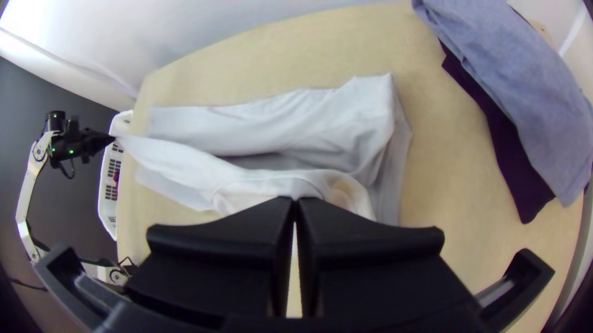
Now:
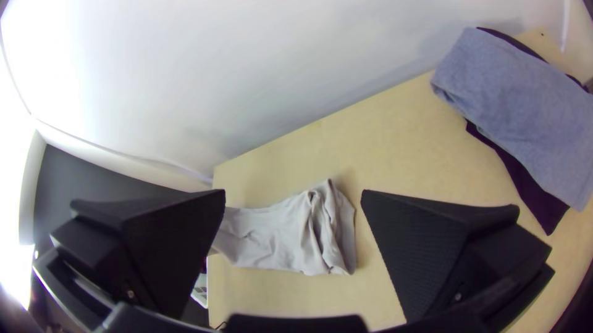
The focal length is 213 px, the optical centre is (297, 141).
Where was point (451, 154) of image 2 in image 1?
[419, 87]
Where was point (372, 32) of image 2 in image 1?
out of view
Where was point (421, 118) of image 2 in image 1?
[388, 41]
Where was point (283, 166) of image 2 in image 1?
[211, 72]
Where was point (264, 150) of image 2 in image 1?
[195, 56]
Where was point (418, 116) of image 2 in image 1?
[384, 38]
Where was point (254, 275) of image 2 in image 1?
[157, 201]
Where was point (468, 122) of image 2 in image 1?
[448, 54]
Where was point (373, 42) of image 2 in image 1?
out of view
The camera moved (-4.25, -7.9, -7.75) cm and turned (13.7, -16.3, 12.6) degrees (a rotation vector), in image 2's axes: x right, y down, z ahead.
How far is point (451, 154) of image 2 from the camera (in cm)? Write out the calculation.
Same point in image 1: (419, 87)
Lens distortion: too large to triangulate
Depth by eye ≈ 27.5 cm
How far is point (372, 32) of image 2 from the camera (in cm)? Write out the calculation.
Same point in image 1: out of view, so can't triangulate
Depth by eye ≈ 37.3 cm
